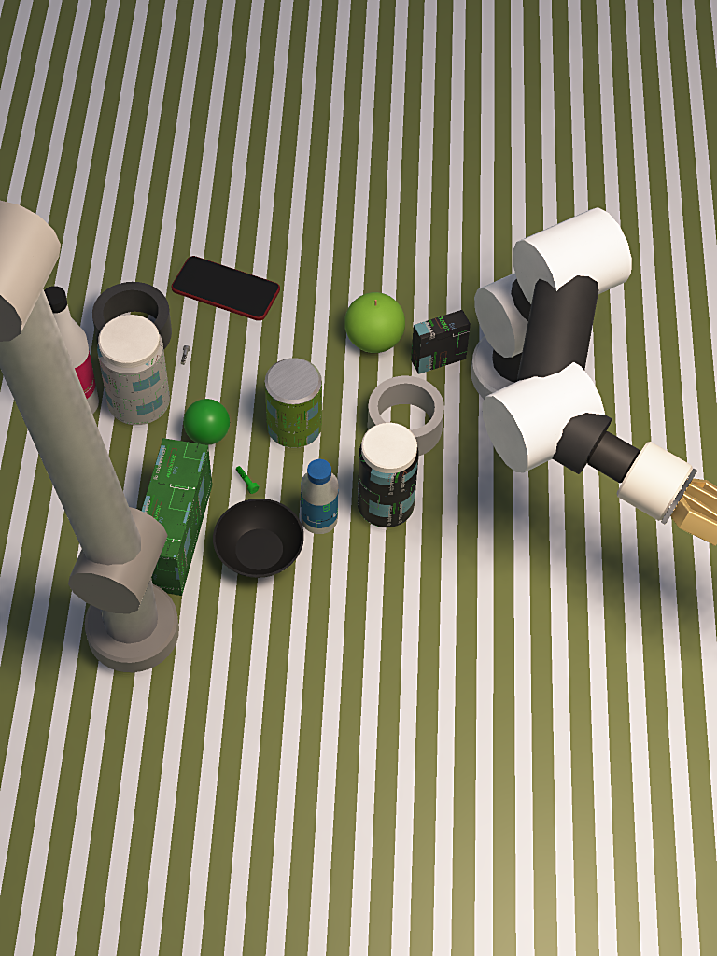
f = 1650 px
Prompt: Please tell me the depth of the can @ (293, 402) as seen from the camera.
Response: around 7.0 feet

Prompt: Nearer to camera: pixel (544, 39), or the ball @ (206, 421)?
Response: the ball @ (206, 421)

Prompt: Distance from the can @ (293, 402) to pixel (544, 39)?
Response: around 2.9 feet

